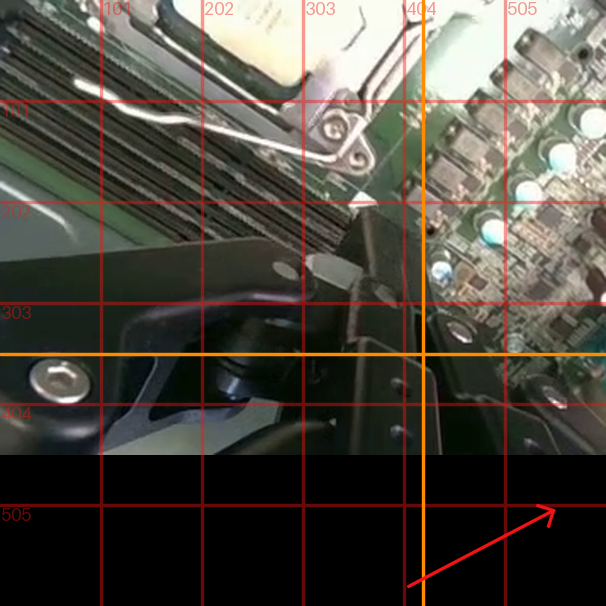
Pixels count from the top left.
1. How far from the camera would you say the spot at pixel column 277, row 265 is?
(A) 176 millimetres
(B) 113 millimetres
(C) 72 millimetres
B
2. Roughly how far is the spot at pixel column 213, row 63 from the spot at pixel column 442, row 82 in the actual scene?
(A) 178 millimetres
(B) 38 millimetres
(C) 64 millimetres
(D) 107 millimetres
C
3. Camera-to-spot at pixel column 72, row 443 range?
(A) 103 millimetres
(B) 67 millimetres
B
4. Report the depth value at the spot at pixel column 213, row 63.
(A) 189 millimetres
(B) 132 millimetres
A
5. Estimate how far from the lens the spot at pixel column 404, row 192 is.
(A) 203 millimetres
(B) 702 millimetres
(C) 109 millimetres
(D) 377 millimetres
A
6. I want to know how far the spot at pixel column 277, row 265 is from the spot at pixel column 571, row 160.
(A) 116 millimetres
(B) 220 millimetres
A
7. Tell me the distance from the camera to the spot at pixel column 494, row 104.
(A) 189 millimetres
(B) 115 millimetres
A
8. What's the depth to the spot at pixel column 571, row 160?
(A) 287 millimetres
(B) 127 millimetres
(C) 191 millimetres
C
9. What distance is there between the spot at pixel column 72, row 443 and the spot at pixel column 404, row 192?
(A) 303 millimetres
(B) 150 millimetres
B
